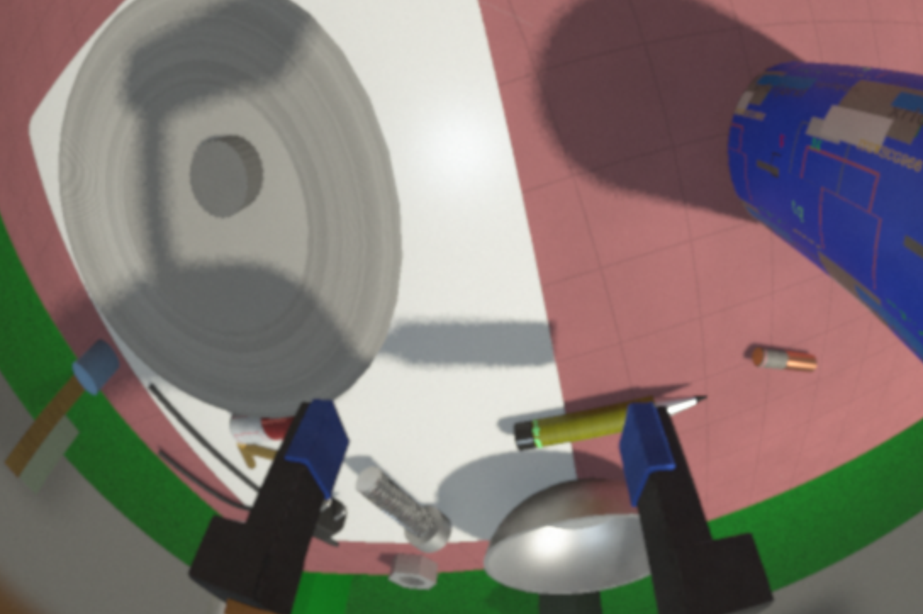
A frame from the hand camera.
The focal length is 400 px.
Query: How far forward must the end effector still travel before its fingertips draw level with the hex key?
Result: About 4.0 centimeters.
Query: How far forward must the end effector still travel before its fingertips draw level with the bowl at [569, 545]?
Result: About 3.2 centimeters.
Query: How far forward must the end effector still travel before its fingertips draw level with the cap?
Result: About 3.3 centimeters.
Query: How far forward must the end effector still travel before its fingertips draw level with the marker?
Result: About 3.6 centimeters.
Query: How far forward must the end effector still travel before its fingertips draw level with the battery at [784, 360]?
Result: About 4.2 centimeters.
